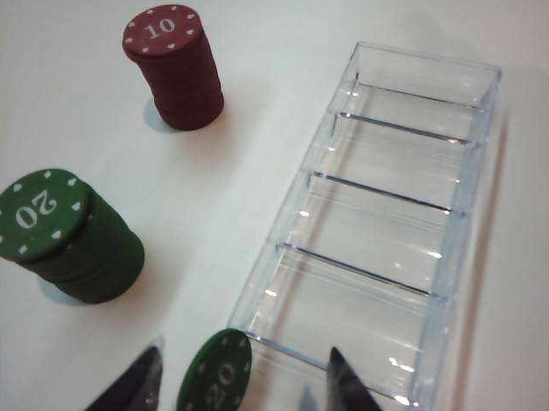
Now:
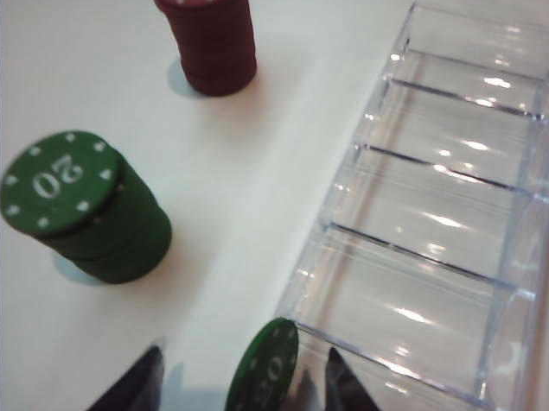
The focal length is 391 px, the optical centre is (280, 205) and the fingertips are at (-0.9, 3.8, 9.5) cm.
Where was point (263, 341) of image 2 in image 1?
[210, 348]
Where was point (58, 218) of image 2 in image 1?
[35, 246]
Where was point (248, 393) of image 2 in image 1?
[198, 394]
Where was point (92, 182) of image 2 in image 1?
[65, 213]
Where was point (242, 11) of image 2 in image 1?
[203, 56]
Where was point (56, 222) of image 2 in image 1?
[34, 249]
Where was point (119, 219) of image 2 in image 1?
[90, 245]
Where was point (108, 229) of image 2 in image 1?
[80, 254]
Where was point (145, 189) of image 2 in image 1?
[117, 218]
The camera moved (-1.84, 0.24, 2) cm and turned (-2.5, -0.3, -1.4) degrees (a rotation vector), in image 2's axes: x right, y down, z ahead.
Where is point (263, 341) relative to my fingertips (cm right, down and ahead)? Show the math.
Same point in image 1: (210, 348)
Lens distortion: small
Corrected for the turn = (210, 348) rotated by (2.5, 0.3, 1.4) degrees = (210, 327)
Disparity in x = 210 - 263 = -53 px
Pixels from centre = 210 - 280 = -70 px
Depth = (focal length * move right - pixels from centre * move ahead) / disparity = (391 * (-1.84) - (-70) * 2) / (-53) = (-719.44 - (-140)) / (-53) = -579.44 / (-53) = 10.9 cm
Right of the camera = (x - centre x) * depth / focal length = (263 - 280) * 10.9 / 391 = -0.5 cm
Down from the camera = (y - centre y) * depth / focal length = (341 - 205) * 10.9 / 391 = 3.8 cm
From the fingertips = (right, down, depth) - fingertips = (-0.5, 3.8, 10.9) - (-0.9, 3.8, 9.5) = (0.4, 0.0, 1.4) cm
Is that point where the fingertips would close? maybe
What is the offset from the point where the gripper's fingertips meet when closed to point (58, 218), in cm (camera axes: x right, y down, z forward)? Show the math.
Same point in image 1: (35, 246)
Lens distortion: small
Corrected for the turn = (35, 246) rotated by (2.5, 0.3, 1.4) degrees = (38, 223)
Disparity in x = 38 - 58 = -20 px
Pixels from centre = 38 - 280 = -242 px
Depth = (focal length * move right - pixels from centre * move ahead) / disparity = (391 * (-1.84) - (-242) * 2) / (-20) = (-719.44 - (-484)) / (-20) = -235.44 / (-20) = 11.8 cm
Right of the camera = (x - centre x) * depth / focal length = (58 - 280) * 11.8 / 391 = -6.7 cm
Down from the camera = (y - centre y) * depth / focal length = (218 - 205) * 11.8 / 391 = 0.4 cm
From the fingertips = (right, down, depth) - fingertips = (-6.7, 0.4, 11.8) - (-0.9, 3.8, 9.5) = (-5.8, -3.4, 2.3) cm
Is that point where the fingertips would close? no
